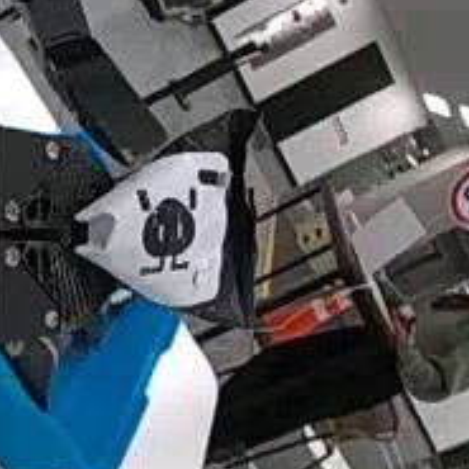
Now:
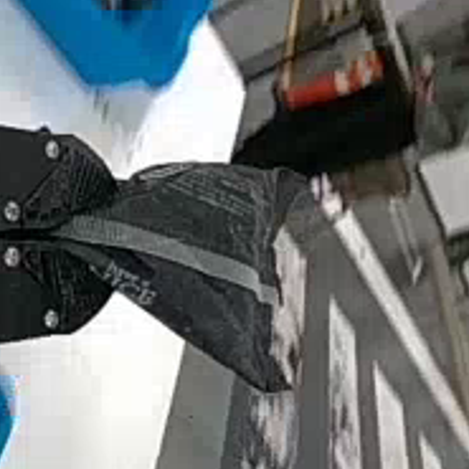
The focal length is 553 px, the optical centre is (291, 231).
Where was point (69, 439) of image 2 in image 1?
out of view
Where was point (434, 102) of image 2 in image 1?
[418, 346]
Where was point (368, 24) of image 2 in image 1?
[345, 272]
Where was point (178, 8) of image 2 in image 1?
[142, 335]
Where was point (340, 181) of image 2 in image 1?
[324, 428]
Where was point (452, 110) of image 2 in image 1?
[438, 356]
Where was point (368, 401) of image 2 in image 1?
out of view
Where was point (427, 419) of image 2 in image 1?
out of view
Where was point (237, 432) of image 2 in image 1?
out of view
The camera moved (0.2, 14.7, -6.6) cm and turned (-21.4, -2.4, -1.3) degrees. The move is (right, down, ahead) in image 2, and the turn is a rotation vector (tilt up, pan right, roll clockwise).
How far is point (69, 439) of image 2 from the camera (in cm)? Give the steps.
Same point in image 1: out of view, so can't triangulate
Depth by eye ~ 36.0 cm
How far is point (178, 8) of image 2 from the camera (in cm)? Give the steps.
Same point in image 1: (142, 335)
Lens distortion: small
Without the rotation = (142, 335) rotated by (21.4, 2.4, 1.3) degrees = (167, 123)
Disparity in y = 123 - 8 = 115 px
Pixels from centre = 123 - 231 = -108 px
Depth = (focal length * move down - pixels from centre * move ahead) / disparity = (553 * 14.7 - (-108) * (-6.6)) / 115 = (8129.1 - 712.8) / 115 = 7416.3 / 115 = 64.5 cm
